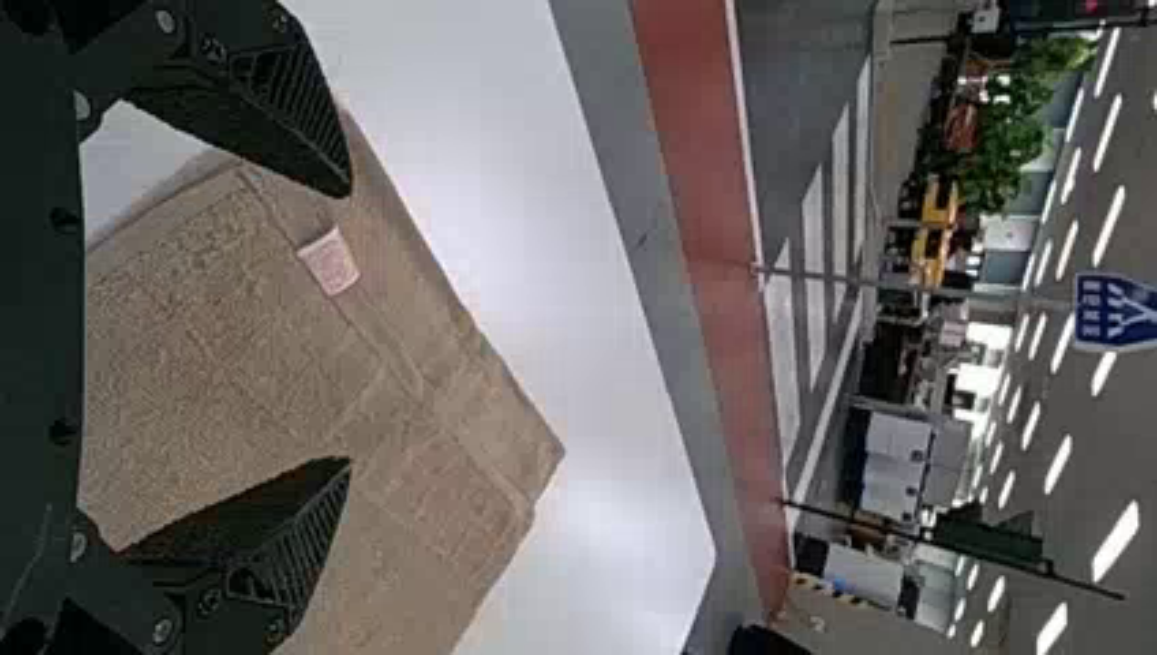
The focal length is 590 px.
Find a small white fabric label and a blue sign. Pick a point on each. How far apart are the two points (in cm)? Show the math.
Small white fabric label: pixel (326, 255), depth ≈ 28.0 cm
Blue sign: pixel (1114, 304), depth ≈ 251.2 cm
Offset in the image plane ≈ 242.3 cm
Depth offset = 251.2 - 28.0 = 223.2 cm
Distance = sqrt(offset in the image plane^2 + depth offset^2) = sqrt(242.3^2 + 223.2^2) = 329.4 cm
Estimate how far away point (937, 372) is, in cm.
811.6
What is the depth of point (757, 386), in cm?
397.6
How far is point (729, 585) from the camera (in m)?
4.278
